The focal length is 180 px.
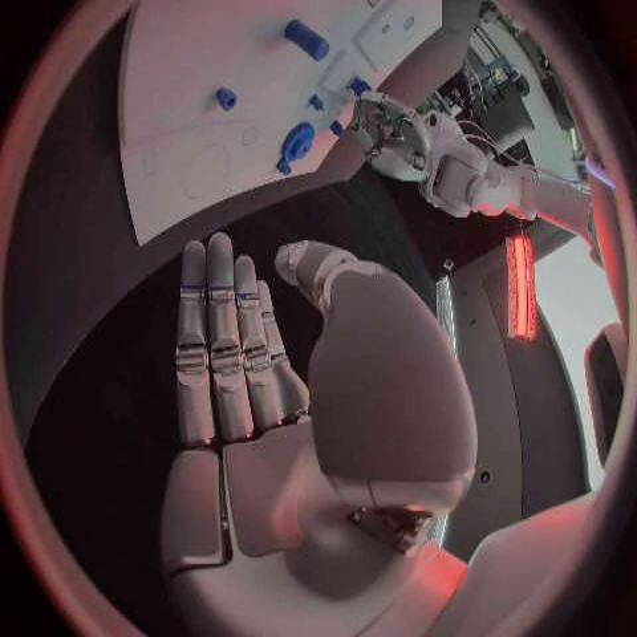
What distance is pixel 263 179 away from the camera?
0.259 meters

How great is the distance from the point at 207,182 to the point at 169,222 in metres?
0.059

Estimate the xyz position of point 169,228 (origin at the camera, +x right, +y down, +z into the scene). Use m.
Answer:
(-0.183, -0.091, 0.172)

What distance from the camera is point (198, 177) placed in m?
0.149

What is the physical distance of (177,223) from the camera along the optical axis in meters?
0.179

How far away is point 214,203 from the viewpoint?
214 mm

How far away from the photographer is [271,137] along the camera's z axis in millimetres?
188

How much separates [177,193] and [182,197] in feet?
0.036

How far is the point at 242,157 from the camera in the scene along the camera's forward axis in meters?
0.180

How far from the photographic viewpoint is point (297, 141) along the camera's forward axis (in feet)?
0.720

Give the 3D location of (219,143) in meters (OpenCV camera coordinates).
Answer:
(-0.098, -0.145, 0.137)

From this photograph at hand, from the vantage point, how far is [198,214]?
0.667 feet

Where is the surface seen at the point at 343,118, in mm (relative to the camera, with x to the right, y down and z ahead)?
(56, -303, 257)

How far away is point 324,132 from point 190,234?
27.1 centimetres

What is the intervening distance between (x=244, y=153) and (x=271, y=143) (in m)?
0.045

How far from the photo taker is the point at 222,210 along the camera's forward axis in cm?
24.3

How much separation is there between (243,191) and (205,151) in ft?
0.401
